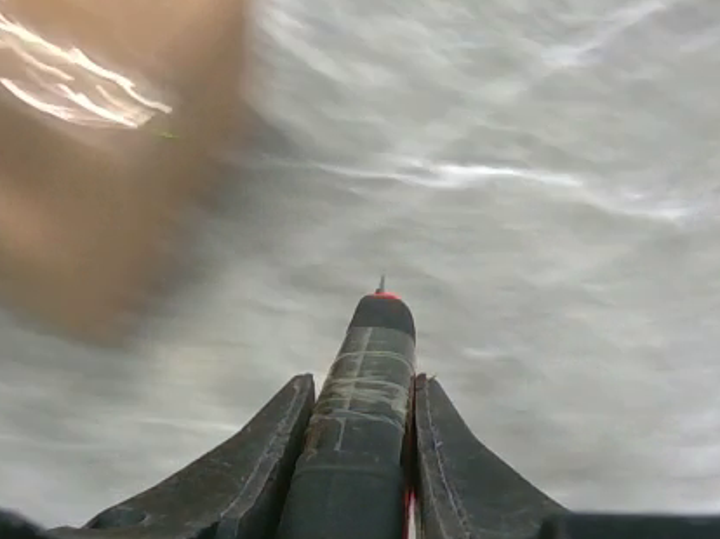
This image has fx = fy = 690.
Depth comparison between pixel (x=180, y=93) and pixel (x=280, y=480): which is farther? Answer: pixel (x=180, y=93)
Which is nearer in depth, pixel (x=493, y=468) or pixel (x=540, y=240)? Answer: pixel (x=493, y=468)
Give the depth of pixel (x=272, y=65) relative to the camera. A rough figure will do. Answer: ~15 inches
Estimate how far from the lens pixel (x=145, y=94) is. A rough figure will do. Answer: ~10 inches
